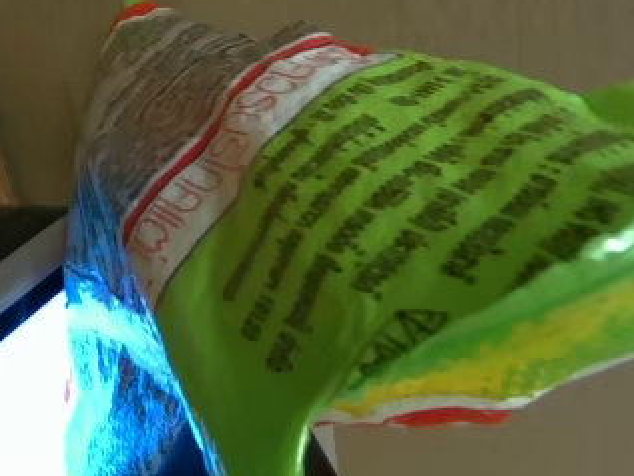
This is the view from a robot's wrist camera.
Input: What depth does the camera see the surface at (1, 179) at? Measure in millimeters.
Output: 230 mm.
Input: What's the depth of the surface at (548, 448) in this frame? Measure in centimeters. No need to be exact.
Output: 23 cm.
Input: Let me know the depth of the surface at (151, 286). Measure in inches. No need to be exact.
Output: 3 in.
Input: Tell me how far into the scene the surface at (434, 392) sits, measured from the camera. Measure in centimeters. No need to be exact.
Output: 7 cm.
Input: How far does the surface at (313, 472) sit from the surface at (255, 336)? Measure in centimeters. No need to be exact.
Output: 2 cm.
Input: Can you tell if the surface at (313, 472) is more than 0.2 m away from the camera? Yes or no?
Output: No.
